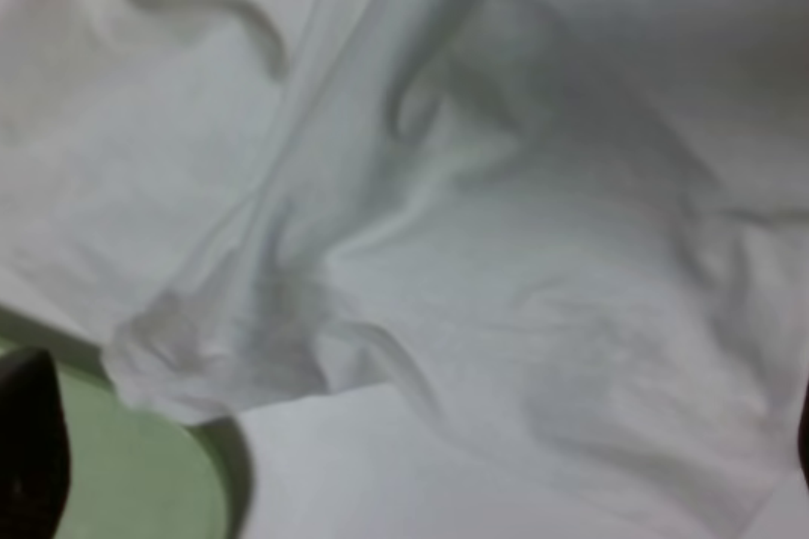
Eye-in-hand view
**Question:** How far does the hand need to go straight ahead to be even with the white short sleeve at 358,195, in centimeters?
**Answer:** roughly 14.7 cm

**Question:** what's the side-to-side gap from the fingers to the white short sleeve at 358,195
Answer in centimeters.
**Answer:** 1.3 cm left

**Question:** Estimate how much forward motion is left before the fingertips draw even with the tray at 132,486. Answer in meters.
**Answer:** roughly 0.142 m

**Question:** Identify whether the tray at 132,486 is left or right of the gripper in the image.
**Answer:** left

